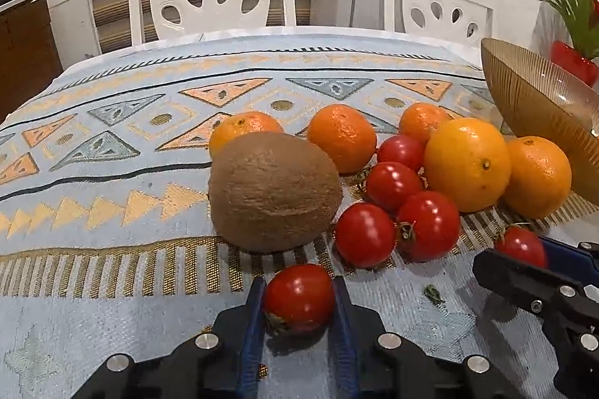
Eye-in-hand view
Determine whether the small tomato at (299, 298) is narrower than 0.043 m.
yep
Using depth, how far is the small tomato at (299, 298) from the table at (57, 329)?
Best guess: 12.3 cm.
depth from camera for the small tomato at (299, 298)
The depth is 10.0 cm.
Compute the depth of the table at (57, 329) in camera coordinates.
Somewhere near 10.2 cm.
